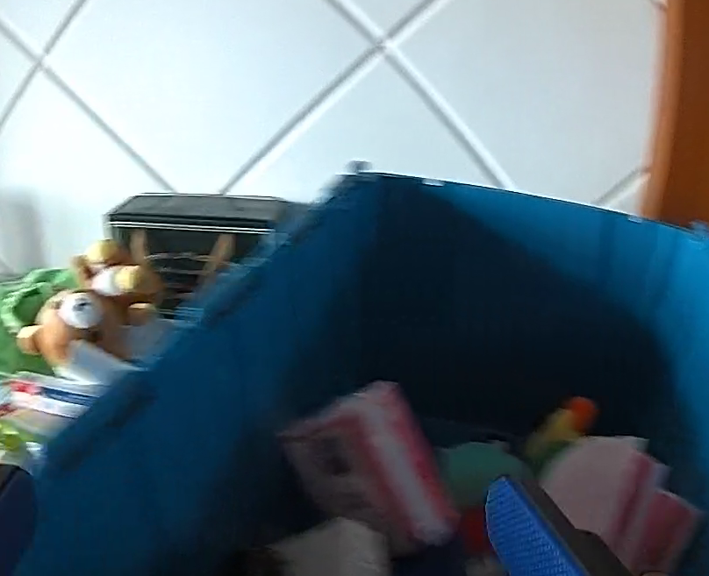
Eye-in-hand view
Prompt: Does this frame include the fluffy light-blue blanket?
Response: no

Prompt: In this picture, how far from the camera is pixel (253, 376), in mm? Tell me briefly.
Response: Depth: 314mm.

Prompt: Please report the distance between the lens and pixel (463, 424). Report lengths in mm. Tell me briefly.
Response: Somewhere near 636mm.

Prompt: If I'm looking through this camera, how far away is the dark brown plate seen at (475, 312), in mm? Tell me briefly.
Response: I can't see the dark brown plate here.

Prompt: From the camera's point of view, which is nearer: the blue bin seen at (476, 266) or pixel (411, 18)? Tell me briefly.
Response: Going with the blue bin seen at (476, 266).

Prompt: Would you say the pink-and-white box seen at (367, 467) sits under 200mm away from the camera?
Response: no

